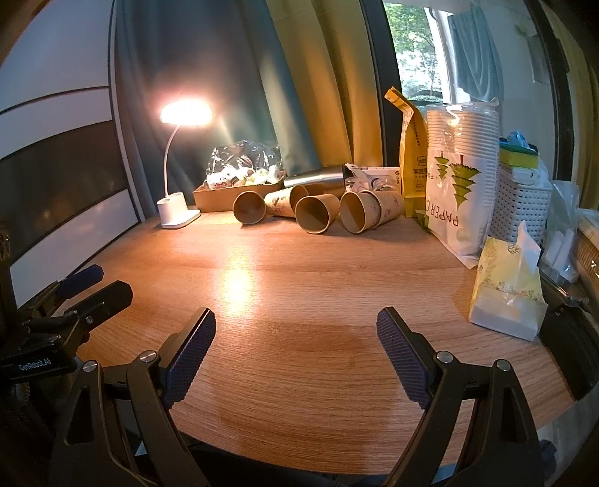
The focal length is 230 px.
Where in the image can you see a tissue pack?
(505,292)

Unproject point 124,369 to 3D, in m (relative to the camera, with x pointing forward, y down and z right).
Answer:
(0.059, 0.046, -0.064)

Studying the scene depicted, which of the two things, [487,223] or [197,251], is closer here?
[487,223]

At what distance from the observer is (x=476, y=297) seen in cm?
17.3

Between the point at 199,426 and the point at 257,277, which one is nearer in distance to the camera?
the point at 199,426

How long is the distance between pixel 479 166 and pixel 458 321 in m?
0.196

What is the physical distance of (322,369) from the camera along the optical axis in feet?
0.603

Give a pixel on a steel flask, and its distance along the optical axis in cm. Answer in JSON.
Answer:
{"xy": [318, 177], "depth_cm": 54.3}

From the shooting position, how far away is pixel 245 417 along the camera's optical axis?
0.148 metres

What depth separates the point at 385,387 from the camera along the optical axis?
15.5 centimetres

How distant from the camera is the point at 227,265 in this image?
366 mm

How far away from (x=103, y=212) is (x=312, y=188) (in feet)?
2.036

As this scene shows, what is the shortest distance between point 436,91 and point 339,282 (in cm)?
321.0

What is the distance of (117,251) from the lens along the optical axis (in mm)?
481

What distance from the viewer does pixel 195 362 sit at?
0.273ft

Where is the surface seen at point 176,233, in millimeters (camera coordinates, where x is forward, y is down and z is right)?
(523, -32, -298)

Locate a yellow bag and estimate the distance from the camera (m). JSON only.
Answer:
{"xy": [411, 165], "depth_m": 0.384}

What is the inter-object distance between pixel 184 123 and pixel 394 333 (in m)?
0.613

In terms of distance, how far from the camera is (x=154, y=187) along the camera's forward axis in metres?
0.695

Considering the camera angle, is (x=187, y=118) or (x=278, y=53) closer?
(x=278, y=53)

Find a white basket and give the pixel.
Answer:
(520, 202)
